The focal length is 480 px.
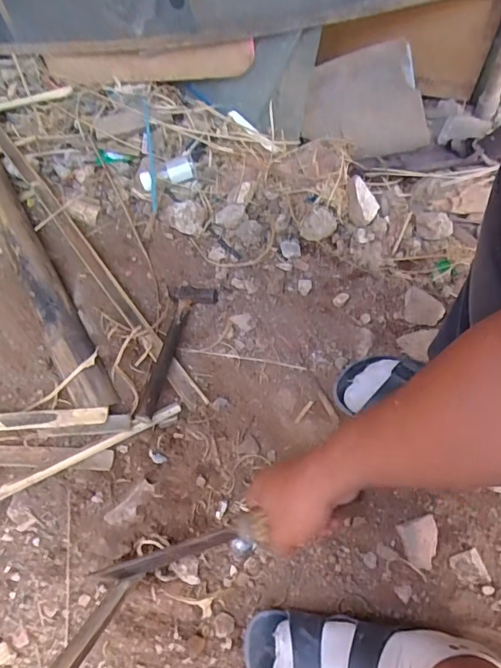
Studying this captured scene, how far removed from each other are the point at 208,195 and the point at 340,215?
8.96 inches

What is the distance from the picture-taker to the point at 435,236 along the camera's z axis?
74.7 centimetres

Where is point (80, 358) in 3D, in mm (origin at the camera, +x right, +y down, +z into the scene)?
(-247, 36, 694)

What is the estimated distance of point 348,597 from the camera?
562 mm

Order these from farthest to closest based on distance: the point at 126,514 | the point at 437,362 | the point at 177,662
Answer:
the point at 126,514, the point at 177,662, the point at 437,362

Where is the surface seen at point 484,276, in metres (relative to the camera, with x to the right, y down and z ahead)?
(0.169, -0.042, 0.344)

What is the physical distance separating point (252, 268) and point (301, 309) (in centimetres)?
10.9

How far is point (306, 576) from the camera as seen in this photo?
0.571 m

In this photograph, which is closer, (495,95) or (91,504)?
(91,504)

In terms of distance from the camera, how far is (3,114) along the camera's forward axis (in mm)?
959

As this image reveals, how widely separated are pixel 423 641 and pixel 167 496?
1.105 ft

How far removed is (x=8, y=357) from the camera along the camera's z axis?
74.3 cm

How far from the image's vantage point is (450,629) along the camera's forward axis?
54.3 cm

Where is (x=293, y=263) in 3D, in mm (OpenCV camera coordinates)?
(71, -117, 784)

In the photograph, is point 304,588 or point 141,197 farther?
point 141,197

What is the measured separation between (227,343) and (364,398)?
8.49 inches

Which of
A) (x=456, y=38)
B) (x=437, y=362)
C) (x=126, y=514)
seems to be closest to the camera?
(x=437, y=362)

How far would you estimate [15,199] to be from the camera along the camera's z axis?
82.8cm

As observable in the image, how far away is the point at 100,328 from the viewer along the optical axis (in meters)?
0.747

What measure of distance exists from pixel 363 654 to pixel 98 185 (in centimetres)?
82.2

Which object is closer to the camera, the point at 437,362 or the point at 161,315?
the point at 437,362

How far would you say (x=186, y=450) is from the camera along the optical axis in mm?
657

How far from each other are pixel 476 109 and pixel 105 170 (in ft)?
2.148
